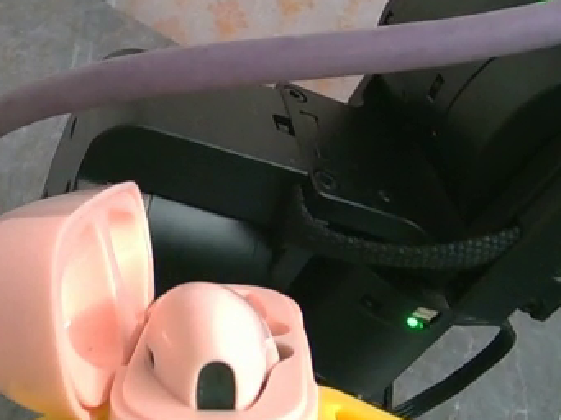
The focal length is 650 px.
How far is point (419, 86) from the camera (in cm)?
15.8
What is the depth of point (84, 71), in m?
0.120
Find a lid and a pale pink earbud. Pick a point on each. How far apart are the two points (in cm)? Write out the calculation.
Lid: at (58, 276), depth ≈ 5.6 cm
Pale pink earbud: at (210, 350), depth ≈ 5.8 cm
Offset across the image ≈ 1.5 cm
Depth offset = 5.8 − 5.6 = 0.2 cm
Straight-line distance = √(offset across the image² + depth offset²) = √(1.5² + 0.2²) = 1.5 cm
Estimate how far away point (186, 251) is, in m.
0.154
